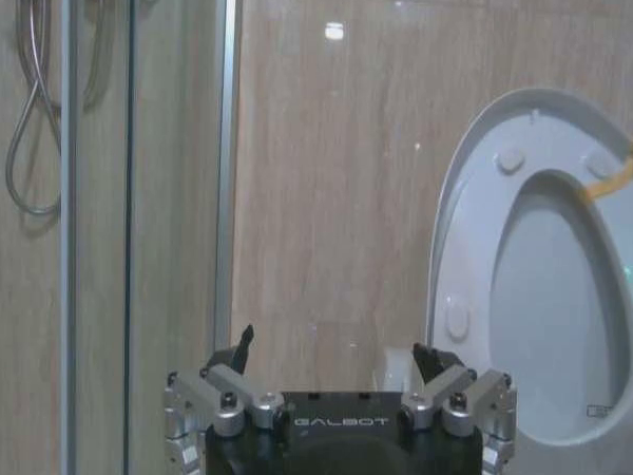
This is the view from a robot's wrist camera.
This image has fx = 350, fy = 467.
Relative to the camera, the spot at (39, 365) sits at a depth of 879 mm.
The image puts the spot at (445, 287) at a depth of 507 mm.
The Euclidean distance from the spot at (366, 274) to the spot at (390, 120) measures 285 mm.
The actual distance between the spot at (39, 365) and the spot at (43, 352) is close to 29 mm.
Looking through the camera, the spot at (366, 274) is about 819 mm away.
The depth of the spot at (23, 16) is 818 mm.
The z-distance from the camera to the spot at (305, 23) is 838 mm.
